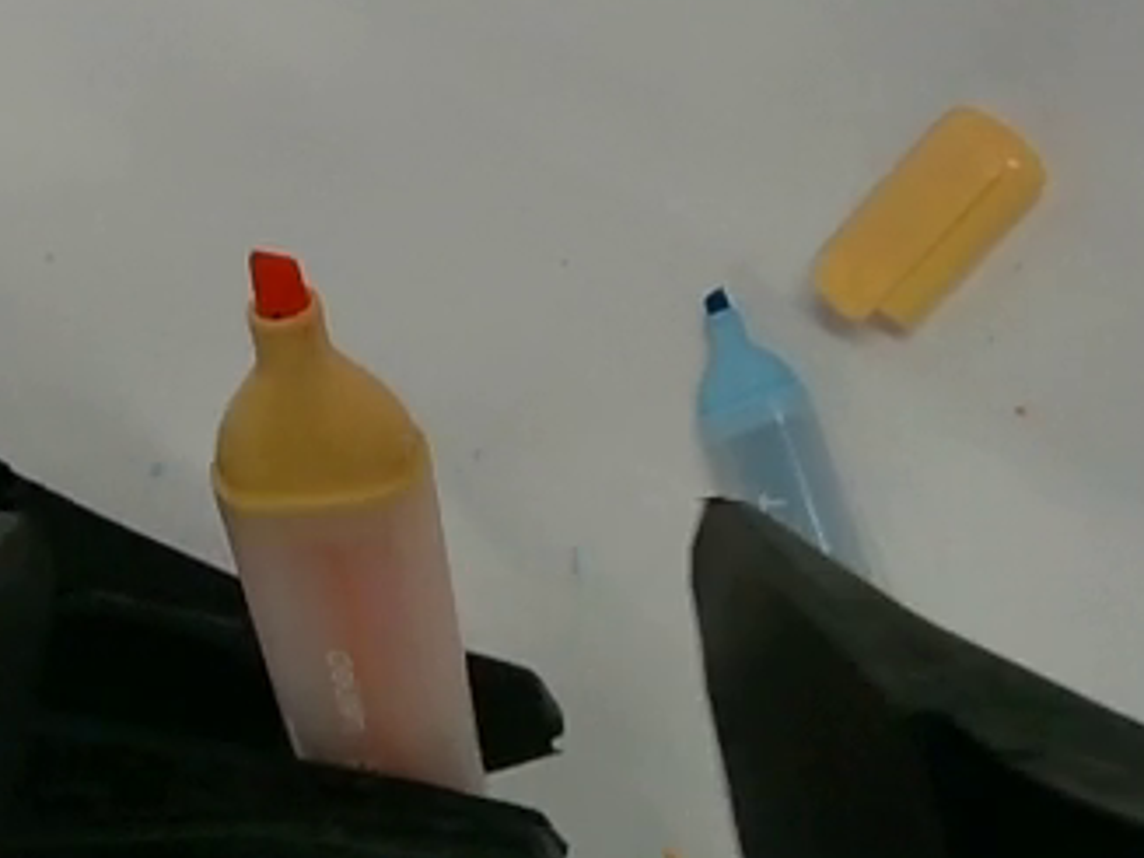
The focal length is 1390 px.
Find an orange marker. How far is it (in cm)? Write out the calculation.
Location: (327, 499)
Opposite edges: (231, 545), (434, 510)
Size in the image = √((434 − 231)² + (545 − 510)²) = 206 px
Real size ≈ 2.2 cm
Depth = focal length × real size / size in the image = 1390 × 2.2 / 206 = 14.8 cm
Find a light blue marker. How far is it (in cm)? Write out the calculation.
Location: (764, 446)
Opposite edges: (708, 457), (817, 420)
Size in the image = √((817 − 708)² + (457 − 420)²) = 115 px
Real size ≈ 2.3 cm
Depth = focal length × real size / size in the image = 1390 × 2.3 / 115 = 27.8 cm
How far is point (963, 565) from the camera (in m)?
0.26
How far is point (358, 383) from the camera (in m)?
0.14
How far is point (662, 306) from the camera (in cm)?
30.2
